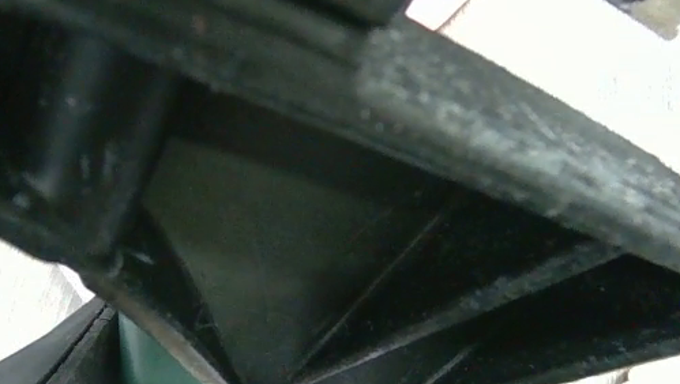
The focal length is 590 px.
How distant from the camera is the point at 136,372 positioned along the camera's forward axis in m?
0.105

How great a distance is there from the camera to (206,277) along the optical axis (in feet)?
0.208

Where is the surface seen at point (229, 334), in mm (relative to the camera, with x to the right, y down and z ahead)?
(-13, 17, 69)

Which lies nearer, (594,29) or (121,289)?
(121,289)

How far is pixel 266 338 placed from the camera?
0.072m

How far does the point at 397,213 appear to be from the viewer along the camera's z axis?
0.063 metres

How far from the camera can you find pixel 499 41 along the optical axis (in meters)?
0.488

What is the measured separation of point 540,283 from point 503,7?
484 mm

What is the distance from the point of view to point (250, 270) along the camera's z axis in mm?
64

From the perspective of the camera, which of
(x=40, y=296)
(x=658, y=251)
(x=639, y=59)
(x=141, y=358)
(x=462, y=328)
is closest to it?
(x=658, y=251)

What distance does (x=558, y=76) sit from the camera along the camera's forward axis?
1.542 feet

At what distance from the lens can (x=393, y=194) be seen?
0.199ft

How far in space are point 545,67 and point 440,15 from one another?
0.091 m

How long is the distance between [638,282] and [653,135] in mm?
423

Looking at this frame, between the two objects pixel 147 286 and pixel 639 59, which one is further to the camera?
pixel 639 59

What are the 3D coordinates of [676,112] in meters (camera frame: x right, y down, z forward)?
(0.239, -0.056, 0.452)

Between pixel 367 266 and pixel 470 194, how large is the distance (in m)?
0.014

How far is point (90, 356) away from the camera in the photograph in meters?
0.097

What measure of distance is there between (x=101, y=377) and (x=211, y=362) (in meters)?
0.030

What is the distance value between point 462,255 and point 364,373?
0.028 meters

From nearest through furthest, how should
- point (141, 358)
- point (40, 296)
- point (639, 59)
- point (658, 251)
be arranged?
point (658, 251), point (141, 358), point (40, 296), point (639, 59)

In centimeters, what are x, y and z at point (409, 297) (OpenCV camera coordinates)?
(0.8, 1.2, 6.8)

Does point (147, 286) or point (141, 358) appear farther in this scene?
point (141, 358)
